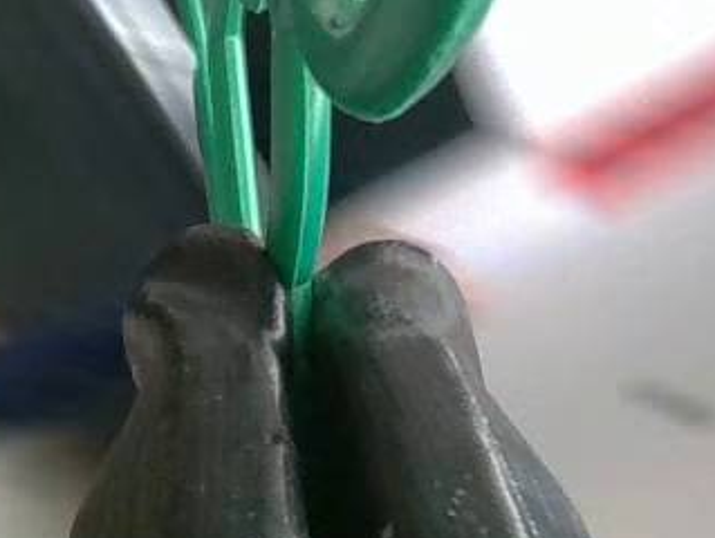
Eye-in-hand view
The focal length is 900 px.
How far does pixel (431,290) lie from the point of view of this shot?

83 millimetres

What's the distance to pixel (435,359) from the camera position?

73 millimetres

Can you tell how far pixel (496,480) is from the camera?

64 millimetres

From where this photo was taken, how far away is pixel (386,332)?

75 millimetres

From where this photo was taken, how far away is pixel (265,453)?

64 millimetres

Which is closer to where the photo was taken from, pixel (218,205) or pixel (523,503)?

pixel (523,503)

